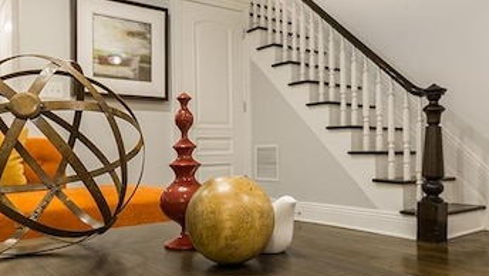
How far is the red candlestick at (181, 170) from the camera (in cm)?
105.6
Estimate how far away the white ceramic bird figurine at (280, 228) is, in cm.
97.7
